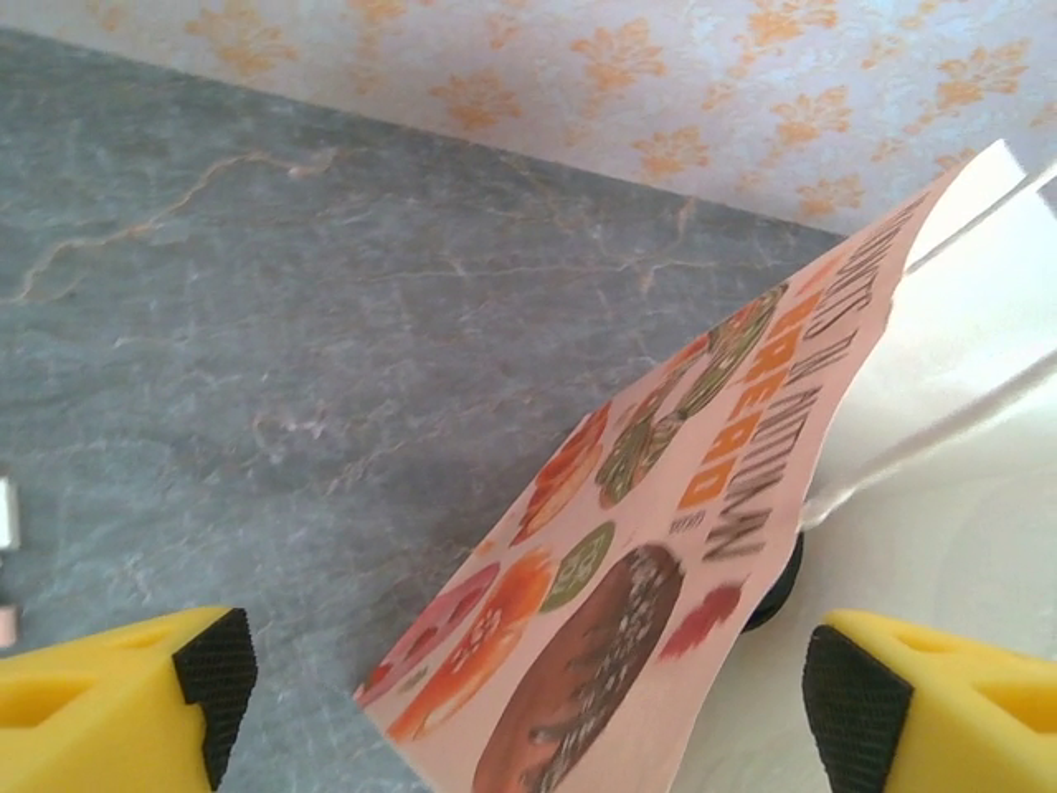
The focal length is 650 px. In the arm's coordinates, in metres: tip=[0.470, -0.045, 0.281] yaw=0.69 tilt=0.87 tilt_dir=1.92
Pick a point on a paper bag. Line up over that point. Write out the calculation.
Paper bag: pixel (559, 668)
Spot straight below the gripper: (338, 637)
Offset right in the image ≈ 0.033 m
Offset up in the image ≈ -0.008 m
Image right, in the arm's axes = (cos(yaw), sin(yaw)) = (cos(0.69), sin(0.69)) = (0.771, 0.637)
Image up, in the arm's axes = (-sin(yaw), cos(yaw)) = (-0.637, 0.771)
Move = offset right × image right + offset up × image up = 0.033 × (0.771, 0.637) + (-0.008) × (-0.637, 0.771) = (0.031, 0.015) m
Goal = tip + move = (0.470, -0.045) + (0.031, 0.015) = (0.501, -0.030) m
Length of the move = √(0.031² + 0.015²) = 0.034 m
Lined up before the move (within 0.02 m)? 0.034 ≥ 0.02, so no
